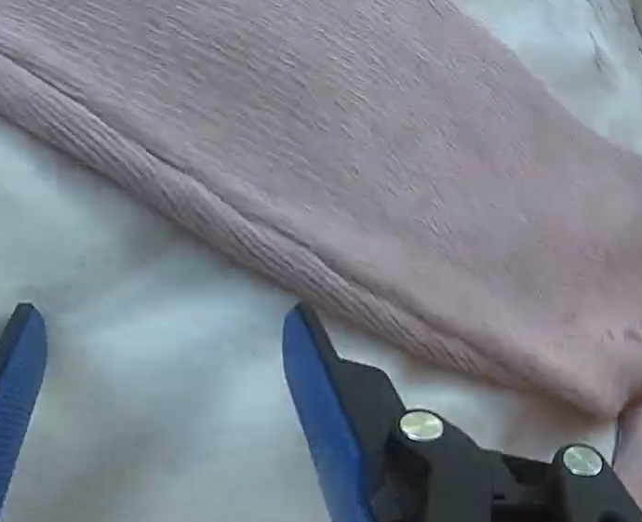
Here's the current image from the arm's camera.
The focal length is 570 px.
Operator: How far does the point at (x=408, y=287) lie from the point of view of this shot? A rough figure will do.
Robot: 7 inches
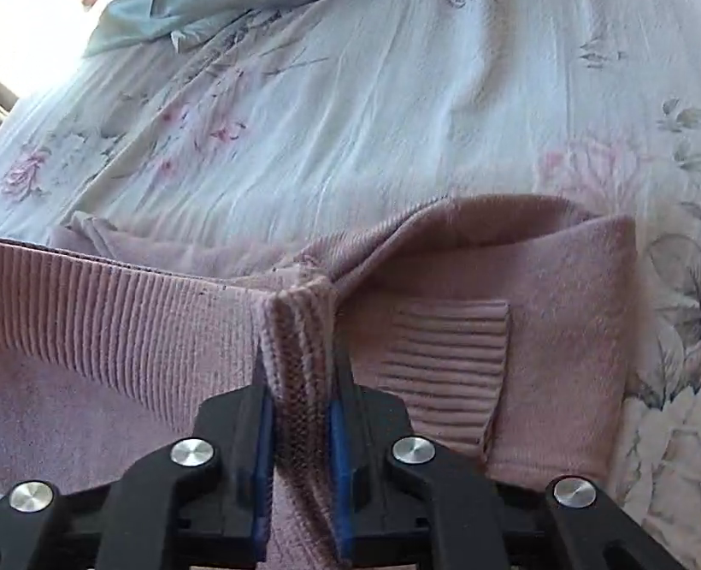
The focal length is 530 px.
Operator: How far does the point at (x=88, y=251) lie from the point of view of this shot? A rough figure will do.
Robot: 18 inches
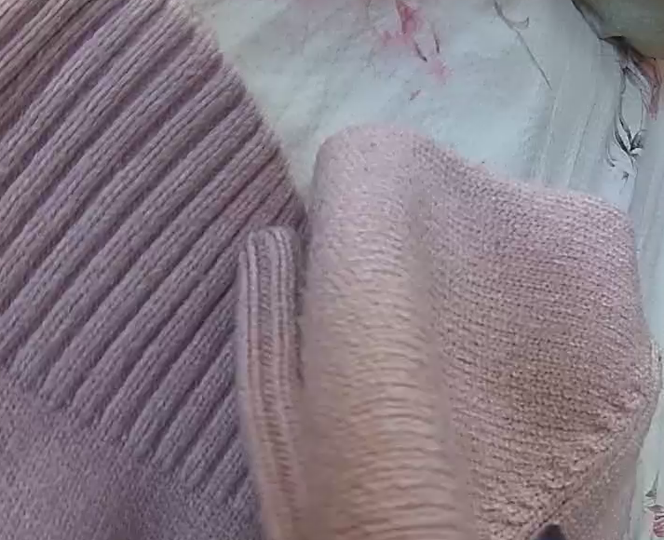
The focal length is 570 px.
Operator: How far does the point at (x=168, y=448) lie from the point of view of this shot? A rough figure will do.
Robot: 5 inches
